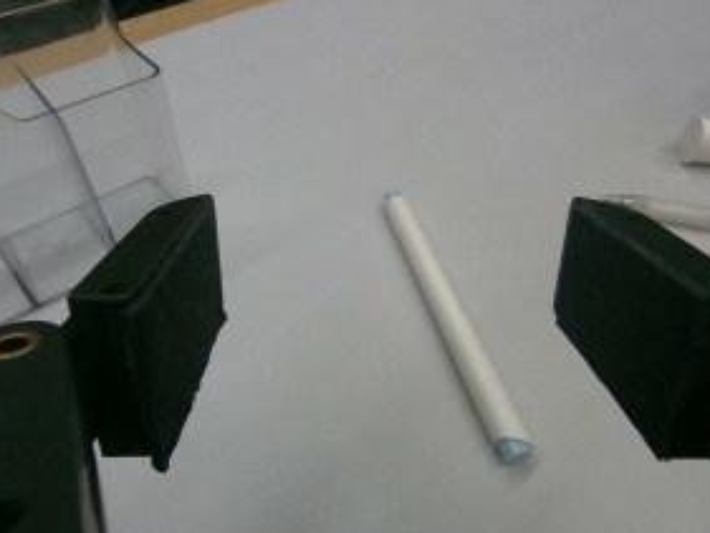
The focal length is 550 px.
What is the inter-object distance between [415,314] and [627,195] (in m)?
0.14

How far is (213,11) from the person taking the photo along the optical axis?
50.9 cm

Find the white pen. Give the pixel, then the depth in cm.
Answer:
[453, 324], 22.9 cm

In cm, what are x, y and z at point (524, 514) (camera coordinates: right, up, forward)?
(5.7, -8.4, 18.6)

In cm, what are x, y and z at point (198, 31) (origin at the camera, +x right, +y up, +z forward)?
(-12.7, 19.0, 43.9)

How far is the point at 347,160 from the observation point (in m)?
0.32

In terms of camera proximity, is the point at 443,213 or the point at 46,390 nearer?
the point at 46,390

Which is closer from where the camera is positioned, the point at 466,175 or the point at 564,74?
the point at 466,175

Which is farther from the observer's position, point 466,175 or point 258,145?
point 258,145

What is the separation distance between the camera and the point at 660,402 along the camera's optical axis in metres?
0.08

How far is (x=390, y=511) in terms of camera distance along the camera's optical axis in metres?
0.19

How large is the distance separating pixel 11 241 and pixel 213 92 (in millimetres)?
196

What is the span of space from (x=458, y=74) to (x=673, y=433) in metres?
0.35

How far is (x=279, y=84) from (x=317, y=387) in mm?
242

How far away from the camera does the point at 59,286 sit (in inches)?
9.69

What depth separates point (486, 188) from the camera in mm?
303

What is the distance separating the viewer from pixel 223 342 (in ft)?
0.77

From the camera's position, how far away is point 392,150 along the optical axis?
32.8 cm
